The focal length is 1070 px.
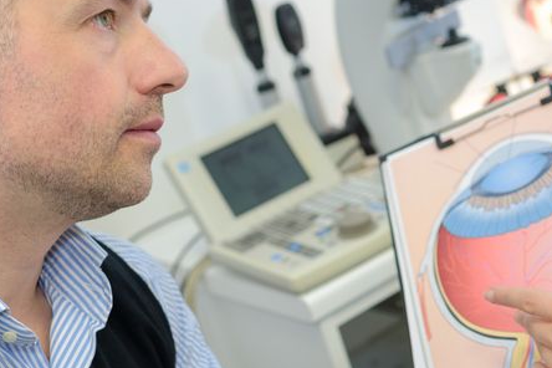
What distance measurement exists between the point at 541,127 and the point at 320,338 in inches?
18.7

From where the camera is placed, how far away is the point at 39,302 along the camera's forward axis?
1128 mm

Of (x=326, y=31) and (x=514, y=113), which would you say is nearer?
(x=514, y=113)

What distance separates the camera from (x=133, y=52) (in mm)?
1081

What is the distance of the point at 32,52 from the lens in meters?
1.02

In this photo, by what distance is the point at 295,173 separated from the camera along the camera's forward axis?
5.69 ft

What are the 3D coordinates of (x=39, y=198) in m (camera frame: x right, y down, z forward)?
(-0.23, 0.01, 1.05)

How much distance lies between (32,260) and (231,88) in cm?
101

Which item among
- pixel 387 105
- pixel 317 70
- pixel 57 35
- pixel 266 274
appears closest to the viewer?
pixel 57 35

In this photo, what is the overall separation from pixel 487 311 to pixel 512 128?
9.3 inches

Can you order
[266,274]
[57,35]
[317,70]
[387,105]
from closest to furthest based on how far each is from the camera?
[57,35] < [266,274] < [387,105] < [317,70]

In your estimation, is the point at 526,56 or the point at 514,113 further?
the point at 526,56

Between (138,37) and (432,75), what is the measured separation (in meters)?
0.78

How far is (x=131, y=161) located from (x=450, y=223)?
1.12ft

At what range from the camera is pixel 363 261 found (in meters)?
1.51

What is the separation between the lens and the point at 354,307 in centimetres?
149

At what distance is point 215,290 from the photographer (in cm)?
165

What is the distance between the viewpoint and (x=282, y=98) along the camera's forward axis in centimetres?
208

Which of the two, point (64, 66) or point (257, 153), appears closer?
point (64, 66)

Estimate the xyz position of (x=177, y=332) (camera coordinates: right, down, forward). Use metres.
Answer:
(-0.11, 0.17, 1.22)

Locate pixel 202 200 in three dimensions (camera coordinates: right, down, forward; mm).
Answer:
(-113, 25, 1642)

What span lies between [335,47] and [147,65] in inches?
45.1

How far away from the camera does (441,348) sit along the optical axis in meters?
1.04
